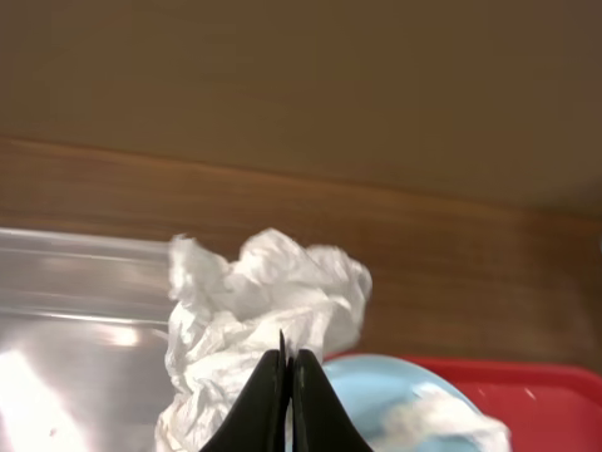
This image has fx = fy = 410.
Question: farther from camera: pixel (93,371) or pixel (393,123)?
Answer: Pixel (393,123) is more distant.

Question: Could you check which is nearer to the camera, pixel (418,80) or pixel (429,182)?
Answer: Pixel (418,80), it seems.

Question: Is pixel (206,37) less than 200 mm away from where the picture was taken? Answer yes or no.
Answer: no

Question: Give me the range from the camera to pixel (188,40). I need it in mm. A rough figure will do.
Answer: Somewhere near 301 mm.

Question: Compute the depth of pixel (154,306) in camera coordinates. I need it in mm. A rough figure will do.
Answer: It's 315 mm away.

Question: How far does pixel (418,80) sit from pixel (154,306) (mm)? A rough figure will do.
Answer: I get 269 mm.

